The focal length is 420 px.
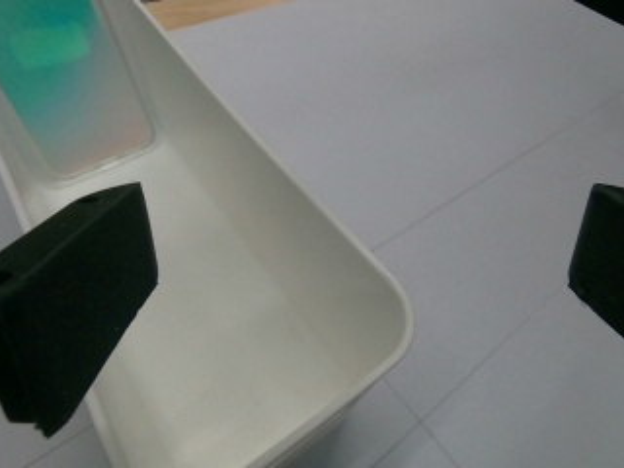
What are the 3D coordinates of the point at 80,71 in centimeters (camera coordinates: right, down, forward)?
(-14.4, -10.2, 27.2)

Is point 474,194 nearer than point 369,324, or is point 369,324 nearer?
point 369,324

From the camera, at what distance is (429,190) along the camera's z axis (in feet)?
1.01

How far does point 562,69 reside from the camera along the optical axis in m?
0.43

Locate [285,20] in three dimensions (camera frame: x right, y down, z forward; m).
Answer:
(-0.027, -0.222, 0.441)

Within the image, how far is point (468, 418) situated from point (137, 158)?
10.51 inches

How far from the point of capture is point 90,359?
7.1 centimetres

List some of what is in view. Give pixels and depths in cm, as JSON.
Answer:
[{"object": "bottle", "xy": [69, 78], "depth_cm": 27.0}, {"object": "bare white bench", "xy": [507, 147], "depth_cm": 34.5}, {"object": "tray", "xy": [244, 322], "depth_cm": 23.5}]

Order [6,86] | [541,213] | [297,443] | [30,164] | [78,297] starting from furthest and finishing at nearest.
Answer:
[541,213]
[30,164]
[6,86]
[297,443]
[78,297]

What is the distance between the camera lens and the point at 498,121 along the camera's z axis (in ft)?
1.20

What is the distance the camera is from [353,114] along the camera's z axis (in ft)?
1.17

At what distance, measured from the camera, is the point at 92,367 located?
72mm

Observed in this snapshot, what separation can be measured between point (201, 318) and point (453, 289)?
0.492ft

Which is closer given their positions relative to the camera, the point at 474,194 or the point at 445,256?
the point at 445,256

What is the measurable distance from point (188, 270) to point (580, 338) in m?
0.24

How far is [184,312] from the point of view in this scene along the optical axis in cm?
23.5

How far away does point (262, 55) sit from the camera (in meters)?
0.40

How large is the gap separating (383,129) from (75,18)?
0.22 meters
